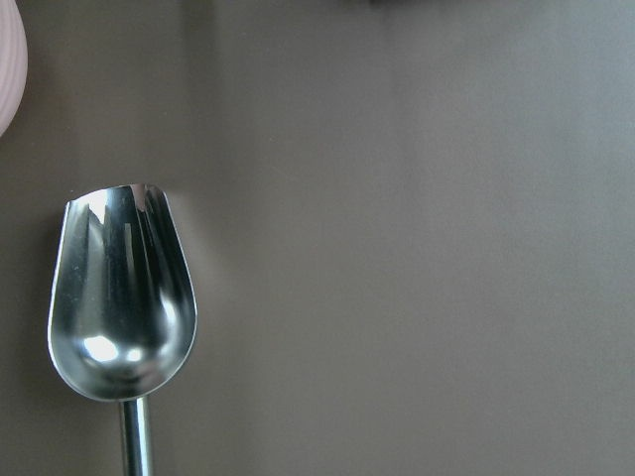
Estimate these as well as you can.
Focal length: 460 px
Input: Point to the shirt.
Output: No shirt in view, so I can't say.
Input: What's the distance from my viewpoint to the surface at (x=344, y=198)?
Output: About 339 mm.
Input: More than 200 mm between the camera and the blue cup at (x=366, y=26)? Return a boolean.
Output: I can't tell, because I don't see any blue cup.
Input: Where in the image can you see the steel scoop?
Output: (x=122, y=298)
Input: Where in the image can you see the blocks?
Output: I can't spot any blocks.
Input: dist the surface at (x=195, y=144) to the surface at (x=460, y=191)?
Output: About 199 mm.
